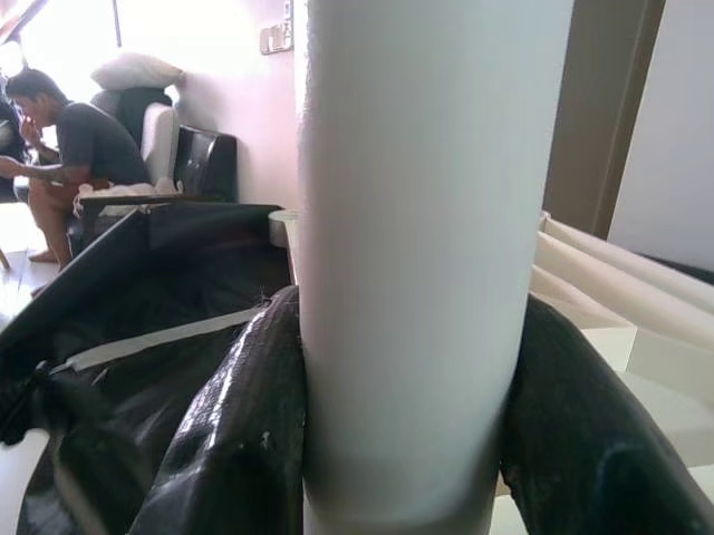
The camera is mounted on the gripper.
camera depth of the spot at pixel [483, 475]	0.071 m
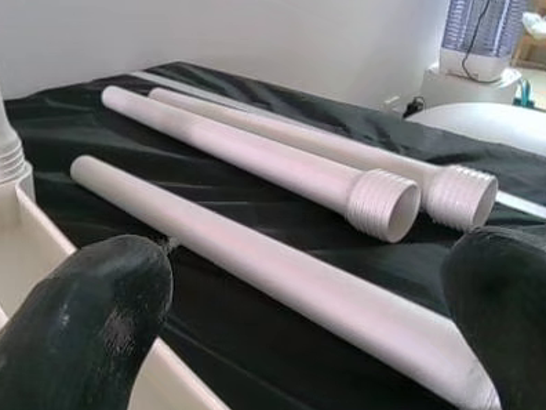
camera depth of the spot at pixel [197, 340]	0.283 m
